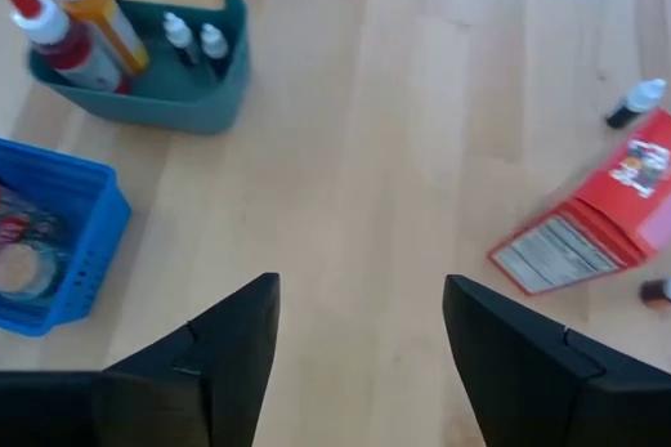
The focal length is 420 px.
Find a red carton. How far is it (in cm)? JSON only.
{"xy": [611, 223], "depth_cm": 18.4}
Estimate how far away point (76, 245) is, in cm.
31.5
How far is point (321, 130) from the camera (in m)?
0.340
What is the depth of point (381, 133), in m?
0.337
